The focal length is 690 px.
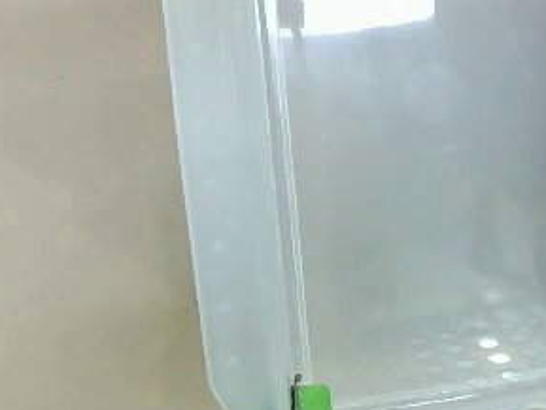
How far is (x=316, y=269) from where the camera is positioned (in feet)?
0.66

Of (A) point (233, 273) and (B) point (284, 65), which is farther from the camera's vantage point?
(B) point (284, 65)

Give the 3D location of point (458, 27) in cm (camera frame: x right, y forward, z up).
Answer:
(5.2, 18.3, 5.0)

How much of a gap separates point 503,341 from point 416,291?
0.04 m

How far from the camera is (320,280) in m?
0.20

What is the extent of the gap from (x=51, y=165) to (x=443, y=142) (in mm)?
115

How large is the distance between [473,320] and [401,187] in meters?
0.05

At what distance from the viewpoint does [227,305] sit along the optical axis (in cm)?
11.1

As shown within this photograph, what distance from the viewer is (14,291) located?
8.18 inches

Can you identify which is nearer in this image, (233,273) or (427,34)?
(233,273)

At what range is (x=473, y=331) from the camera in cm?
20.9

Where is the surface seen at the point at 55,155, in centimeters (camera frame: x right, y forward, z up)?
(-6.5, 19.7, 1.5)

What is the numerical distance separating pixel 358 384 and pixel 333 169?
0.07 m

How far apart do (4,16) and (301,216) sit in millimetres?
106

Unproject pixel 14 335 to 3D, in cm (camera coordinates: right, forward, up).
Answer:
(-8.5, 21.2, -4.3)

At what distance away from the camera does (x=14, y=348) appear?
0.21 meters

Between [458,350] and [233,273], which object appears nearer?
[233,273]

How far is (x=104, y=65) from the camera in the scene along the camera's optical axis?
19.0 centimetres

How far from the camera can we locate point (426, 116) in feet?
0.62

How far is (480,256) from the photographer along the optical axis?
202 mm
